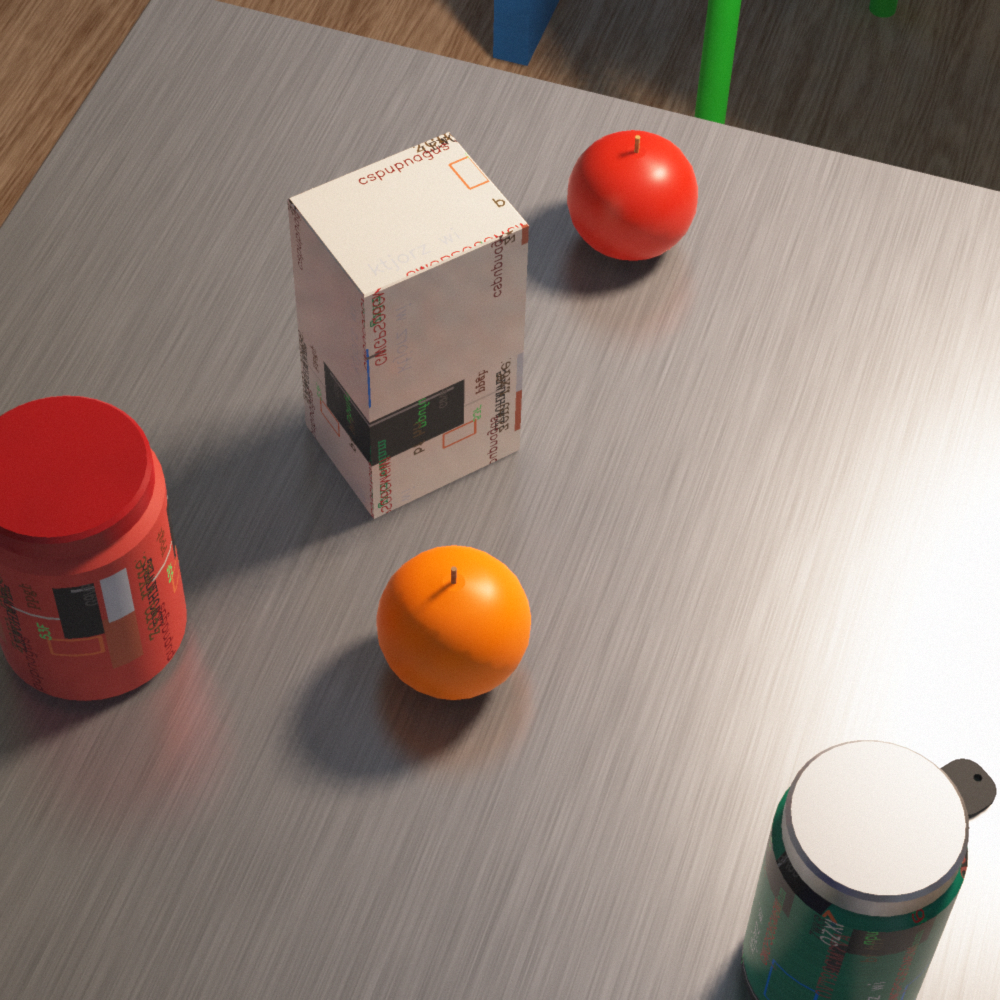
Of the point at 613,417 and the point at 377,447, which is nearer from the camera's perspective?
the point at 377,447

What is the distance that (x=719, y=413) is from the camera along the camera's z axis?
1107mm

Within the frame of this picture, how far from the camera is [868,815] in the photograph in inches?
32.18

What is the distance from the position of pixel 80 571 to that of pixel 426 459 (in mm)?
200

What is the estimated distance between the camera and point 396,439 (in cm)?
102.4

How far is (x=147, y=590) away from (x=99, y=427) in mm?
74

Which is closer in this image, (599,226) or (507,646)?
(507,646)

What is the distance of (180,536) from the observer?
3.460 feet

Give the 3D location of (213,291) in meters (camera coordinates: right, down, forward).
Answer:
(-0.150, -0.109, 1.150)

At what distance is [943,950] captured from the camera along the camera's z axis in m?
0.932

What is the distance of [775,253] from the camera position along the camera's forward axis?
3.850ft

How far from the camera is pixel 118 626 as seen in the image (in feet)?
3.129

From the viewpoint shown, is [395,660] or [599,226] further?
[599,226]

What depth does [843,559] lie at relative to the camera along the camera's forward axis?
3.457 ft

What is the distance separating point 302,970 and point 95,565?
0.624ft

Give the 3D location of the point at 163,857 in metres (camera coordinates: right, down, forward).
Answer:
(-0.146, 0.155, 0.951)

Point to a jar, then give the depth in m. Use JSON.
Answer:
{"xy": [85, 551], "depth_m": 0.910}

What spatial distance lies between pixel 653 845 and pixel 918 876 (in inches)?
7.05
